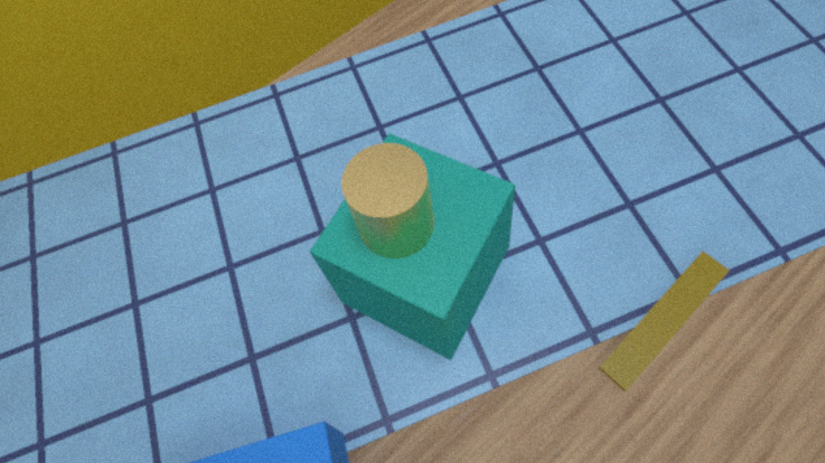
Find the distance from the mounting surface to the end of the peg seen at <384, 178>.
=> 4.2 centimetres
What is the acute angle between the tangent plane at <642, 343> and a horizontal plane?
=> 0°
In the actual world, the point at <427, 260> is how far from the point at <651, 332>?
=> 13.4 centimetres
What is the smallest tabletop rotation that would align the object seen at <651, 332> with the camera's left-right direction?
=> 43°
